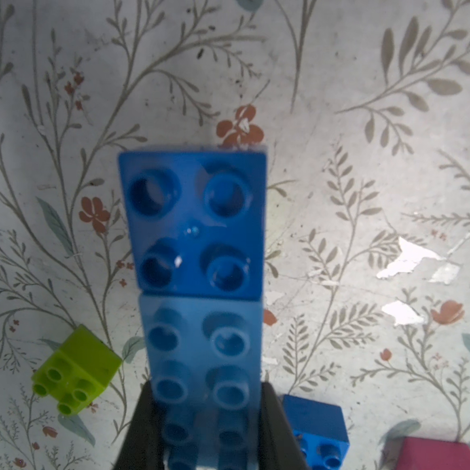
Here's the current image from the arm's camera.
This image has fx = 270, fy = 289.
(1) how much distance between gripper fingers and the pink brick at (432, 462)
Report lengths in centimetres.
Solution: Roughly 12.3 cm.
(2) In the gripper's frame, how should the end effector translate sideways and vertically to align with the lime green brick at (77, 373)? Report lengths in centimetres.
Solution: Left: 8.0 cm, down: 3.1 cm.
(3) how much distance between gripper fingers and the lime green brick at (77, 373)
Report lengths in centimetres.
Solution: Roughly 9.3 cm.
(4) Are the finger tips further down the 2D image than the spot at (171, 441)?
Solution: No.
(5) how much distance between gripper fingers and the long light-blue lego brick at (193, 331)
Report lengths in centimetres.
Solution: Roughly 4.2 cm.
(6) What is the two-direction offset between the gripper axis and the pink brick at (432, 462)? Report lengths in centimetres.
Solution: Right: 10.2 cm, down: 6.8 cm.
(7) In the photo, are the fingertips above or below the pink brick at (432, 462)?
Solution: Above.
